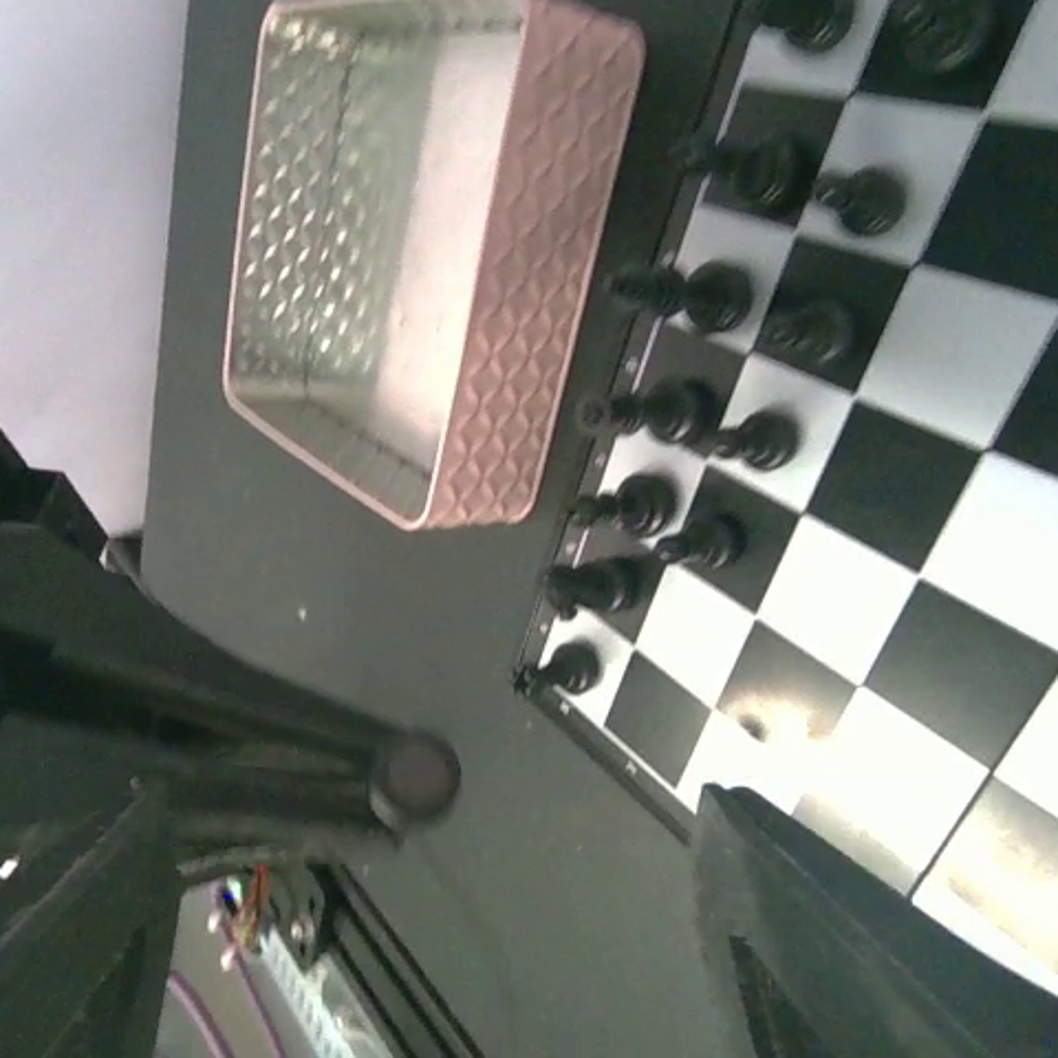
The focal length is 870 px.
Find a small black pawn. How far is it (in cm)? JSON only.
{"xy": [867, 197], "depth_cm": 19.4}
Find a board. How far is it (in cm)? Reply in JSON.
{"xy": [900, 666], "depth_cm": 20.2}
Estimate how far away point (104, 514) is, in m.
0.74
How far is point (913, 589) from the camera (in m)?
0.20
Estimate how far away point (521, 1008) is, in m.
0.35
